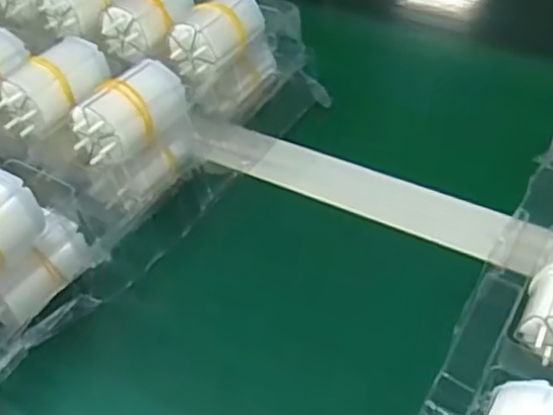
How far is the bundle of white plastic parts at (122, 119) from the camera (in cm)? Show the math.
Opposite edges: (76, 151), (178, 76)
True size ≈ 6.6 cm
Apparent size = sqrt((178 - 76)^2 + (151 - 76)^2) = 127 px
Focal length ≈ 680 px
Depth = focal length * true size / apparent size = 680 * 6.6 / 127 = 35.3 cm
